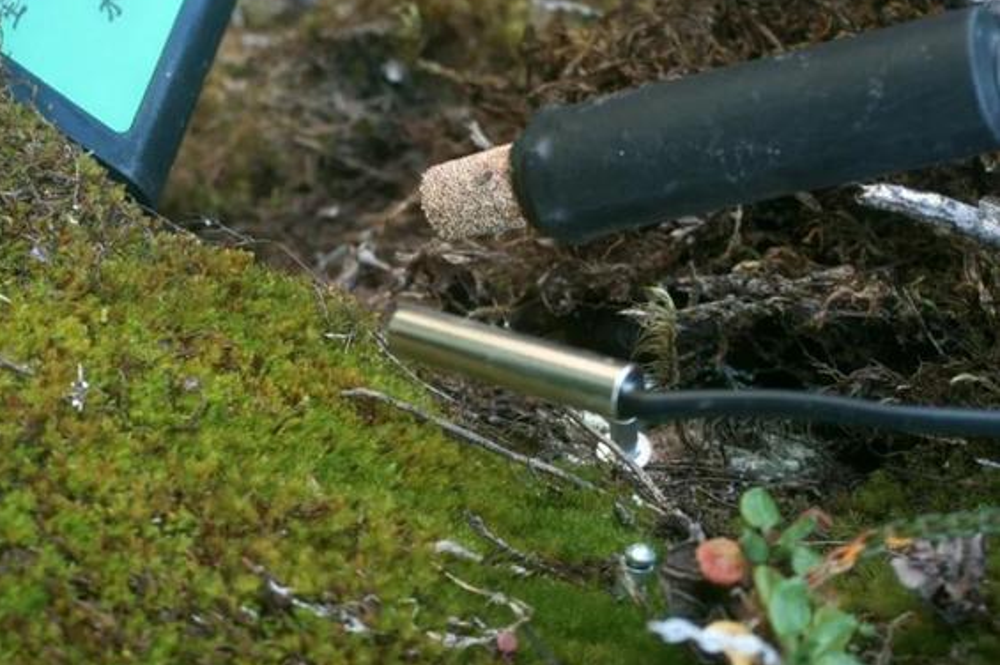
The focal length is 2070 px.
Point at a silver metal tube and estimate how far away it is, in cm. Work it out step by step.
Location: (512, 359)
Edges: (388, 328), (641, 386)
Size in pixels = √((641 − 388)² + (386 − 328)²) = 260 px
Real size ≈ 2.9 cm
Depth = focal length × real size / size in pixels = 2070 × 2.9 / 260 = 23.1 cm
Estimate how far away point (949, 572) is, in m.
0.212
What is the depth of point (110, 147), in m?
0.266
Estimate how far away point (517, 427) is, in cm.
25.4
